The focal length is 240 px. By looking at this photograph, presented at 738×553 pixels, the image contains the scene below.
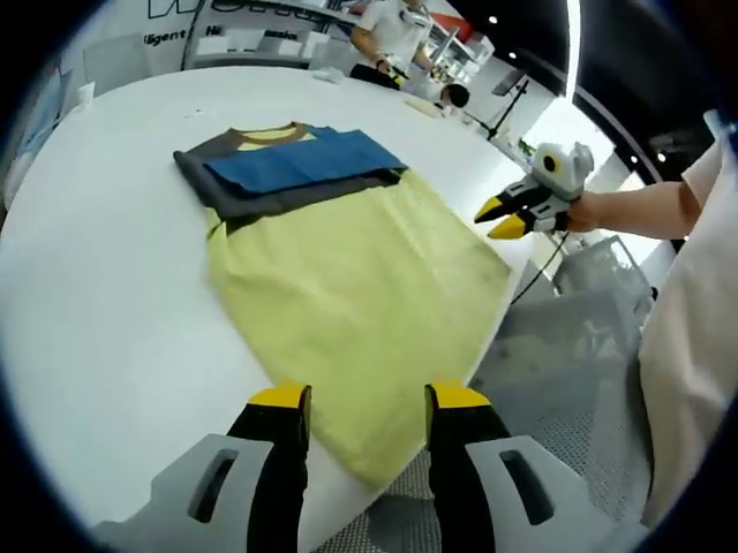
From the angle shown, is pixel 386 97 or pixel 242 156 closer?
pixel 242 156

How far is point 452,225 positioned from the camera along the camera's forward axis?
355 millimetres

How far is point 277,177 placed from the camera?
24.4 centimetres

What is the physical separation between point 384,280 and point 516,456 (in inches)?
7.54

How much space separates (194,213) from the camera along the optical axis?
7.11 inches

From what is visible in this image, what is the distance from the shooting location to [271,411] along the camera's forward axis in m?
0.075

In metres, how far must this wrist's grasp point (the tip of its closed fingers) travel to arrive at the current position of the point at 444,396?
0.047

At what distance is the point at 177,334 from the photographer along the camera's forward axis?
0.406 ft

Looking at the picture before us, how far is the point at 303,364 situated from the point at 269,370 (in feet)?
0.080

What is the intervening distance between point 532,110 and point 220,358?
241.79 inches

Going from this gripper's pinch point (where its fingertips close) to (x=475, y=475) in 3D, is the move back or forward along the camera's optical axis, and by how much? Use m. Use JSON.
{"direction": "back", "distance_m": 0.081}

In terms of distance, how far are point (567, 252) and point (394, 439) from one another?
1.362m

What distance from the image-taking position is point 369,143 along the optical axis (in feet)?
1.297

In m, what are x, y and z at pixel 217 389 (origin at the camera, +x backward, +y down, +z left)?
(-0.119, 0.072, 0.099)

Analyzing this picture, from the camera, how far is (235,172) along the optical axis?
0.221m

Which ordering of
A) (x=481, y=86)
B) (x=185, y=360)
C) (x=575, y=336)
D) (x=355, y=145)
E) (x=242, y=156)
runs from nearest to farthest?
(x=185, y=360), (x=575, y=336), (x=242, y=156), (x=355, y=145), (x=481, y=86)

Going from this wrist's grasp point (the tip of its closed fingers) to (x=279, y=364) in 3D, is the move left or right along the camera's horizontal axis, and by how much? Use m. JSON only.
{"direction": "left", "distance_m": 0.060}

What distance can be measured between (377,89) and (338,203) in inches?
45.51

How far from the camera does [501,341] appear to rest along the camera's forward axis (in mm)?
270

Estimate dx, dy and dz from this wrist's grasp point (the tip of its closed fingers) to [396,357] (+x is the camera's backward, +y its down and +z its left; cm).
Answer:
(-6.4, 1.5, -2.0)

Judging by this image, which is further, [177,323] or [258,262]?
[258,262]

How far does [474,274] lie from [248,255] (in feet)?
0.868

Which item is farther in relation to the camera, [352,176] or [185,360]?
[352,176]

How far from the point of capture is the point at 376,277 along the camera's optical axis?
228 millimetres

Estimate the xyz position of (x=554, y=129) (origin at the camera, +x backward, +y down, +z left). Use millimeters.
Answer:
(-3467, -3152, -3878)

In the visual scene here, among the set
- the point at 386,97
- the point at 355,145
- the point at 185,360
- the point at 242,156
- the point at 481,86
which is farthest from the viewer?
the point at 481,86

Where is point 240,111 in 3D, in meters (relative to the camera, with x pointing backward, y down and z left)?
(-0.334, -0.312, 0.252)
